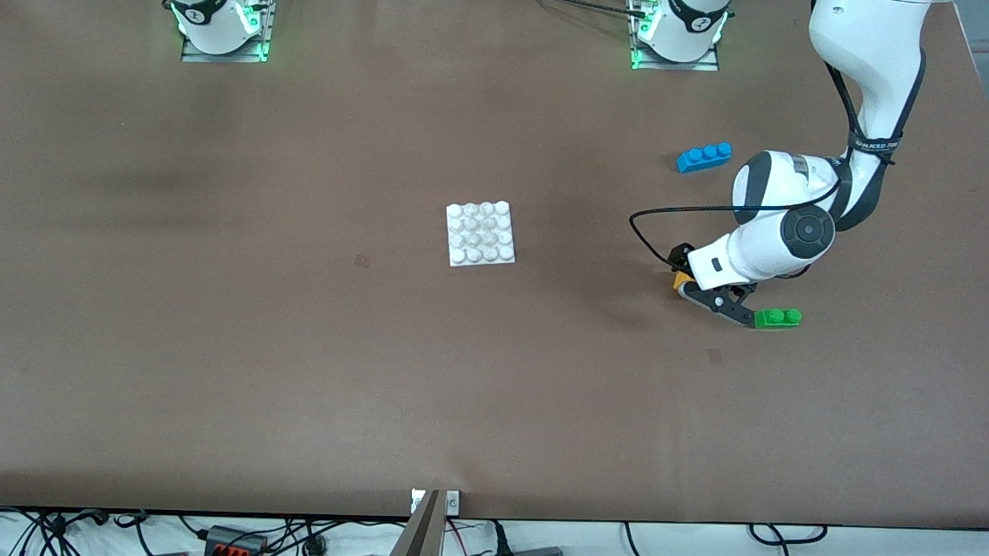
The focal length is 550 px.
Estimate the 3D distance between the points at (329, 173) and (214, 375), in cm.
45.9
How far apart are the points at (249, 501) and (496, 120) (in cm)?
88.5
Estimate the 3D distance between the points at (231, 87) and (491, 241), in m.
0.681
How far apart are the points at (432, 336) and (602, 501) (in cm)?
41.5
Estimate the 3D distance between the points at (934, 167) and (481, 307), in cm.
101.3
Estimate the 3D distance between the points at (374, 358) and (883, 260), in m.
1.027
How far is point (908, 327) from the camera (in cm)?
106.2
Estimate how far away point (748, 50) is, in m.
1.265
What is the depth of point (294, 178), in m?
1.170
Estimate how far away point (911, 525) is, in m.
0.954
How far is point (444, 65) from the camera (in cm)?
124.5
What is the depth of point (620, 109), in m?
1.220
